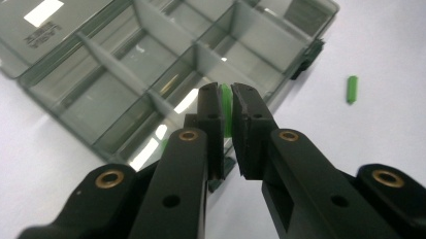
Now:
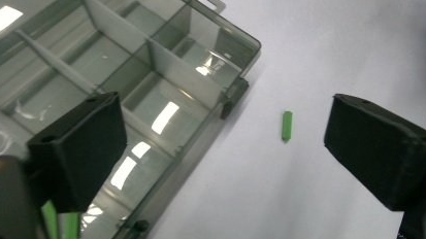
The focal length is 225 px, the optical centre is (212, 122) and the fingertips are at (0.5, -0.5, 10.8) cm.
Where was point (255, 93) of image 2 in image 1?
[321, 59]
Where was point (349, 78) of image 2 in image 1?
[414, 48]
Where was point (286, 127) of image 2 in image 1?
[351, 91]
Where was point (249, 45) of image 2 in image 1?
[324, 10]
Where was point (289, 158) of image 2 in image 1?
[353, 118]
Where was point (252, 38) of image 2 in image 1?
[329, 2]
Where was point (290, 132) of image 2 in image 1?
[355, 95]
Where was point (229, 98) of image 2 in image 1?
[307, 56]
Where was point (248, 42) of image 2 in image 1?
[323, 7]
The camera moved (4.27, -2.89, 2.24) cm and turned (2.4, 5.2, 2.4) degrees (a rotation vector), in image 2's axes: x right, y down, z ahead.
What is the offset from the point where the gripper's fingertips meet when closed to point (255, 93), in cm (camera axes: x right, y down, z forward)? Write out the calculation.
In image 1: (321, 59)
Lens distortion: small
Without the rotation = (321, 59) rotated by (-2.4, -5.2, -2.4) degrees = (293, 67)
Shift in x = 293 - 255 = 38 px
Pixels from centre = 293 - 212 = 81 px
Depth = (focal length × move right - pixels from centre × move ahead) / shift = (225 × 4.27 - 81 × 2.24) / 38 = (960.75 - 181.44) / 38 = 779.31 / 38 = 20.5 cm
Right of the camera = (x - centre x) × depth / focal length = (255 - 212) × 20.5 / 225 = 3.9 cm
Down from the camera = (y - centre y) × depth / focal length = (93 - 122) × 20.5 / 225 = -2.6 cm
Offset = (right, down, depth) - fingertips = (3.9, -2.6, 20.5) - (0.5, -0.5, 10.8) = (3.4, -2.1, 9.7) cm
Is that point where the fingertips would close? no
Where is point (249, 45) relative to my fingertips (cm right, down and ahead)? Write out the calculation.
In image 1: (324, 10)
Lens distortion: small
Without the rotation = (324, 10) rotated by (-2.4, -5.2, -2.4) degrees = (293, 22)
Shift in x = 293 - 249 = 44 px
Pixels from centre = 293 - 212 = 81 px
Depth = (focal length × move right - pixels from centre × move ahead) / shift = (225 × 4.27 - 81 × 2.24) / 44 = (960.75 - 181.44) / 44 = 779.31 / 44 = 17.7 cm
Right of the camera = (x - centre x) × depth / focal length = (249 - 212) × 17.7 / 225 = 2.9 cm
Down from the camera = (y - centre y) × depth / focal length = (45 - 122) × 17.7 / 225 = -6.1 cm
Offset = (right, down, depth) - fingertips = (2.9, -6.1, 17.7) - (0.5, -0.5, 10.8) = (2.4, -5.6, 6.9) cm
Is that point where the fingertips would close? no
